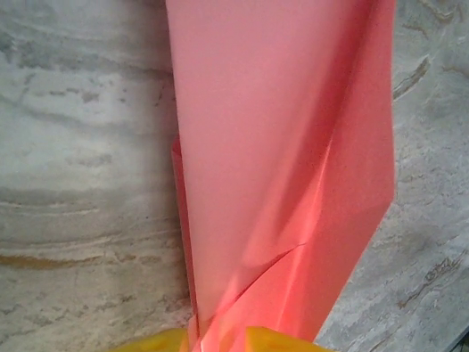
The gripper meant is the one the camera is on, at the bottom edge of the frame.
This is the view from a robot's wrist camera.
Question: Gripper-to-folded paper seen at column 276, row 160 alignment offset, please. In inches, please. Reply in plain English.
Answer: I'd say 0.7 inches to the right and 1.7 inches up.

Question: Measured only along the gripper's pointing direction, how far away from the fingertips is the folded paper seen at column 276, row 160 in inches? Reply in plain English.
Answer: Roughly 1.2 inches.

